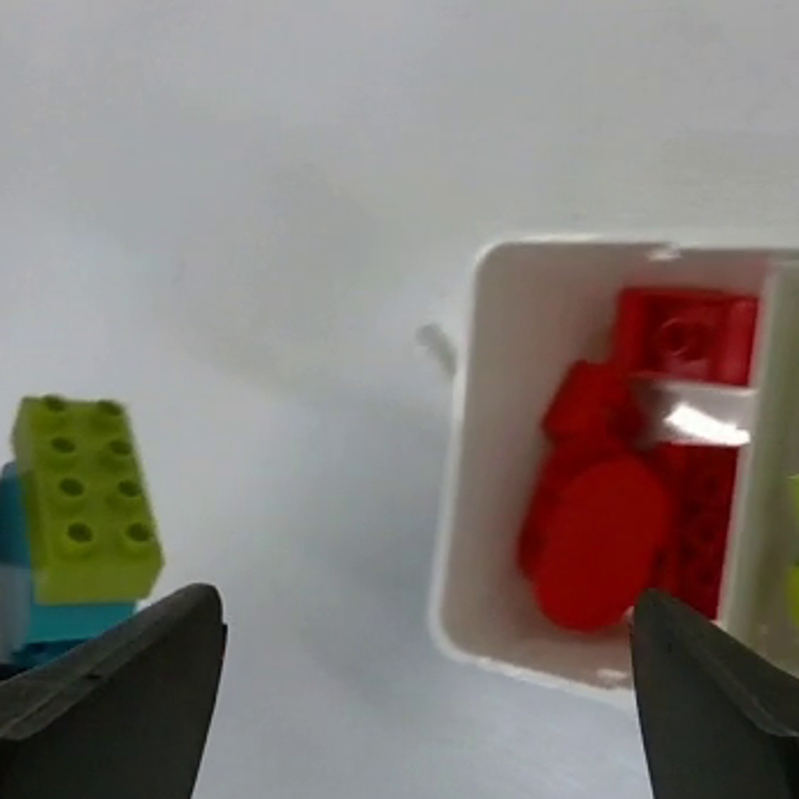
Which direction should the gripper move sideways to line up with the green brick at (91, 523)? left
After a forward step of 20 centimetres, would the gripper's fingertips sit beyond the green brick at (91, 523)? Write 1 for yes and 0 for no. 1
